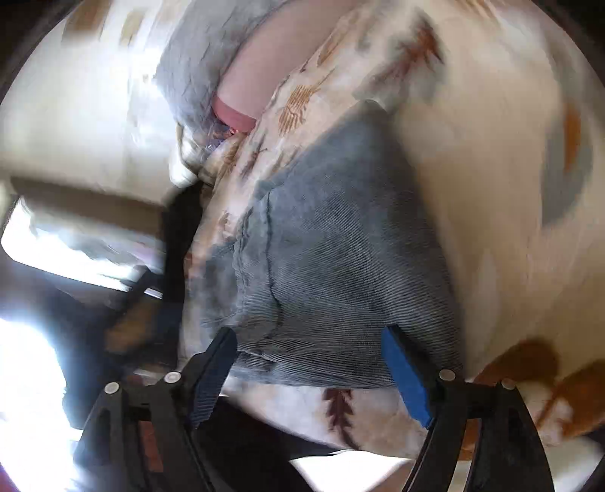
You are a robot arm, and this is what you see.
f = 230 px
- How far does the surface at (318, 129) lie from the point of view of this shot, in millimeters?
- About 234 millimeters
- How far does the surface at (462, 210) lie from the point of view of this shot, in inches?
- About 3.6 inches
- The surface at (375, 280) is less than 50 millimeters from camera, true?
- No
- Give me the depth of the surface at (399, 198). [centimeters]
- About 11.4 centimeters
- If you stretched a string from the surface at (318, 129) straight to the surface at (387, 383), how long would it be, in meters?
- About 0.256 meters
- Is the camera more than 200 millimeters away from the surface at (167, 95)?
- Yes
